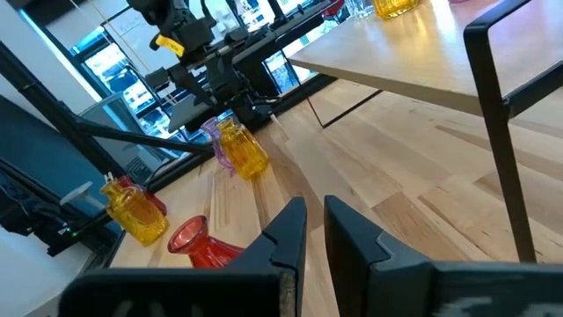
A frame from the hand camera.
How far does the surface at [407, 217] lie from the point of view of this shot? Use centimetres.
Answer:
The camera is 28.2 centimetres from the surface at [407, 217].
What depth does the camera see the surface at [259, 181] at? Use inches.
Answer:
Roughly 19.9 inches.
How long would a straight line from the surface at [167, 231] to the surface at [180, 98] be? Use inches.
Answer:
It comes to 126.2 inches.
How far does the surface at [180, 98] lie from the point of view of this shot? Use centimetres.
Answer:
It's roughly 343.0 centimetres from the lens.
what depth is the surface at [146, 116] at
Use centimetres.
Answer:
347.0 centimetres, roughly.
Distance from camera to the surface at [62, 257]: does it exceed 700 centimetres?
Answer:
no
